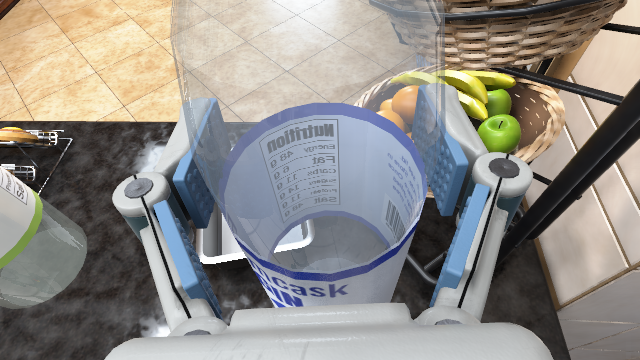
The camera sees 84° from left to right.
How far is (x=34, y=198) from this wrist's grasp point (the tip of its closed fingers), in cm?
22.9

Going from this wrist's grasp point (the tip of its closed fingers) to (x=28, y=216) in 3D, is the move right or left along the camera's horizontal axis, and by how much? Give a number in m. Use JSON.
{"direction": "left", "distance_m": 0.193}

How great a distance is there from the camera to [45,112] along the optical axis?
250.5 cm

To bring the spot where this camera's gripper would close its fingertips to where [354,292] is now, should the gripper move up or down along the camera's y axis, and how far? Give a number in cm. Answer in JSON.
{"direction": "down", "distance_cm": 6.1}

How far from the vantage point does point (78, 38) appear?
302.0cm

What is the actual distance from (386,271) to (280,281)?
0.038 m

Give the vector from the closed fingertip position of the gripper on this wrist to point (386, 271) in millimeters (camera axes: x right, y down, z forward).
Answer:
(24, 53, -6)

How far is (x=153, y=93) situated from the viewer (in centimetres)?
255.8

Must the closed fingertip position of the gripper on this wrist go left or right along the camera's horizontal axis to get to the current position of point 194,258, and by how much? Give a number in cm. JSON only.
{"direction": "left", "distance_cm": 3.2}

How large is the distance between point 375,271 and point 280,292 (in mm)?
41

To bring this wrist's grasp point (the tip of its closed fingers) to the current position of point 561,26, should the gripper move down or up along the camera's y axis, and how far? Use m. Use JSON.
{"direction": "up", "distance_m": 0.142}

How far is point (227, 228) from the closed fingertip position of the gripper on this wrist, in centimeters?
82.9

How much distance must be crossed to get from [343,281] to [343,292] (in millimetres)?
12

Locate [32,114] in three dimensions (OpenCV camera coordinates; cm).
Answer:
(-203.1, -46.3, 250.1)

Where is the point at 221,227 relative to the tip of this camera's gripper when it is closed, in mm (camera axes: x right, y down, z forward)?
(-255, 142, 783)

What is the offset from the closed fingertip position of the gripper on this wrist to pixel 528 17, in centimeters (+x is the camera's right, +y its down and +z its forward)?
(21.2, -14.6, 22.5)

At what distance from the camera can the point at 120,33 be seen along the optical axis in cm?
302.8

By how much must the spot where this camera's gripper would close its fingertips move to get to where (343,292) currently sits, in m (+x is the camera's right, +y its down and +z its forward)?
(0.009, 0.060, -0.008)

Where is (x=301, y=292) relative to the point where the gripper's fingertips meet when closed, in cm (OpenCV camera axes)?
(-0.6, 6.0, -0.7)

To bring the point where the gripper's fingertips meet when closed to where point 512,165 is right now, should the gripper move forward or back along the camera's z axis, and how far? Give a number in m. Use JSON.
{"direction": "back", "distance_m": 0.039}
